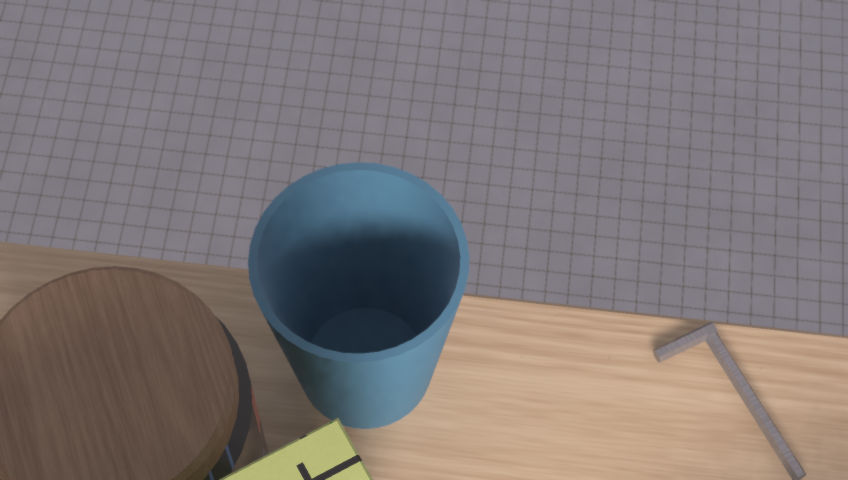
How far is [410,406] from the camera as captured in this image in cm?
57.9

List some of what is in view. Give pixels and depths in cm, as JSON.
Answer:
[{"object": "hex key", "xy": [740, 387], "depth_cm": 59.0}]

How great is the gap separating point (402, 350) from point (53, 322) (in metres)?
0.11

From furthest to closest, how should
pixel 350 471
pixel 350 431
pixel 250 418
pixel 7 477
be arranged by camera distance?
pixel 350 431, pixel 250 418, pixel 7 477, pixel 350 471

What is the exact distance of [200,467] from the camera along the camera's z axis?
17.46 inches

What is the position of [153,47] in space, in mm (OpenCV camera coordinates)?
(-284, -202, 1640)

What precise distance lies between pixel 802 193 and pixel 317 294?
1078 millimetres

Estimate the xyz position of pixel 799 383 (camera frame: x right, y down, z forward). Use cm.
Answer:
(14.3, 5.5, 59.6)

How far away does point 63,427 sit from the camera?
1.460ft

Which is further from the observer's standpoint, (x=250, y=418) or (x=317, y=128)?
(x=317, y=128)

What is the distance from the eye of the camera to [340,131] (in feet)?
5.24

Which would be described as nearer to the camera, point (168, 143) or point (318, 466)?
point (318, 466)

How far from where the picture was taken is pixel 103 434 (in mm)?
444

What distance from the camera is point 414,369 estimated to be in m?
0.53

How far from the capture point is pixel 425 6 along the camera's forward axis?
5.467 feet

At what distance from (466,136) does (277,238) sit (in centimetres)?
107.5

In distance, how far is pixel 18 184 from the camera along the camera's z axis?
1567mm

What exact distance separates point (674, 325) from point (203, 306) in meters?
0.22
